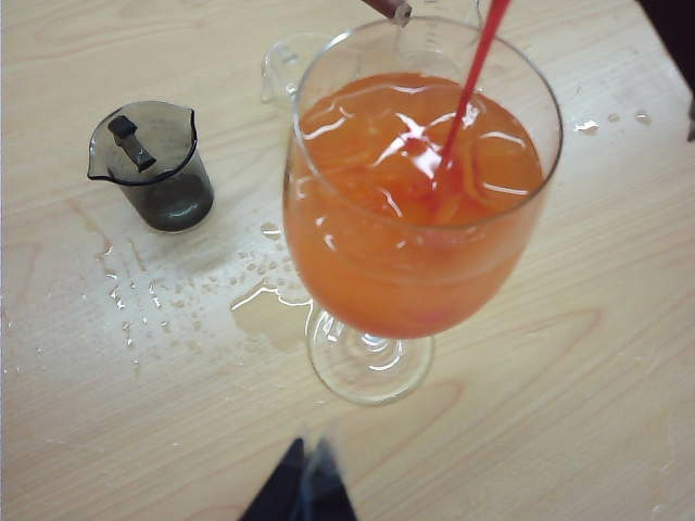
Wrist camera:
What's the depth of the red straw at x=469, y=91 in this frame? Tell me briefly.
It's 5.7 in away.
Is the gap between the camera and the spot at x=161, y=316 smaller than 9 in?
no
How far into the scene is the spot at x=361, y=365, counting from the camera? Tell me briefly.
The spot at x=361, y=365 sits about 11.4 in away.
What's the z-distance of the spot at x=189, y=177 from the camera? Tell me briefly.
Looks like 11.2 in.
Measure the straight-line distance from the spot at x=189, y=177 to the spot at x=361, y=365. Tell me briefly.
About 5.8 in.
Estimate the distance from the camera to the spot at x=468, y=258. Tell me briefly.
4.9 in from the camera.
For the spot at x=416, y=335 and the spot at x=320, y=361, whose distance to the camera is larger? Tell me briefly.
Looks like the spot at x=320, y=361.
